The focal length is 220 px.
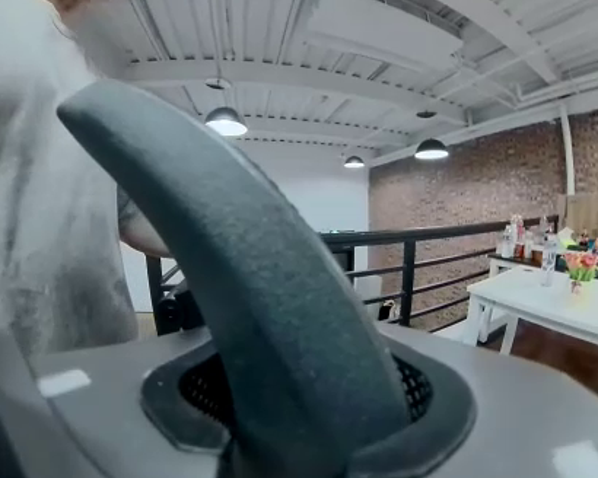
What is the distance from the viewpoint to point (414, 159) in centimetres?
466.7

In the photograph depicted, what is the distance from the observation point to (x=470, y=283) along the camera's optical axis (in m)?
3.511

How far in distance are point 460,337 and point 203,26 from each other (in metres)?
3.593

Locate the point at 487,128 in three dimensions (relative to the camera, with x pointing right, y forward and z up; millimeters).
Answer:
(3196, 2712, 1797)

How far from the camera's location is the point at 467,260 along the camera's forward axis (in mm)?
3572

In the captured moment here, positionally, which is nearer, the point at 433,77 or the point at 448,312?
the point at 433,77

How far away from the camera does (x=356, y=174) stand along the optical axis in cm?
633.0

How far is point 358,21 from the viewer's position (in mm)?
1238

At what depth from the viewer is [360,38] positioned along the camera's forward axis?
1449 mm

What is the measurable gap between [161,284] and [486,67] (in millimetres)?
3717

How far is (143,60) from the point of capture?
188.7 centimetres

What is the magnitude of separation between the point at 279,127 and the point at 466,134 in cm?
367.0

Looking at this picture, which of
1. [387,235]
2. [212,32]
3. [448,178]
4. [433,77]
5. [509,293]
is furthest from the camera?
[448,178]

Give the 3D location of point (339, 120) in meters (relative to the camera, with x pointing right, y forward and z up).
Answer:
(0.840, 4.206, 2.509)

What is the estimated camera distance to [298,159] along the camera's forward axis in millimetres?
5900

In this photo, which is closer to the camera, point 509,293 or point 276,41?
point 509,293

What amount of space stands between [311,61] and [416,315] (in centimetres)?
291.2

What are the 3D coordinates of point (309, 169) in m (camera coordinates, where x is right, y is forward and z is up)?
(0.303, 6.016, 1.958)

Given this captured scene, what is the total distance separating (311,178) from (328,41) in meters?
4.547

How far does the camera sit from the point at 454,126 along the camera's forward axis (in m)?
3.512

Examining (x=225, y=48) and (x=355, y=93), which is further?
(x=355, y=93)

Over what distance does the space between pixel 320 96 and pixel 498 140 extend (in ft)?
10.221

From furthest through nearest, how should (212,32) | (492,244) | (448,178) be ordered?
(448,178) > (492,244) > (212,32)
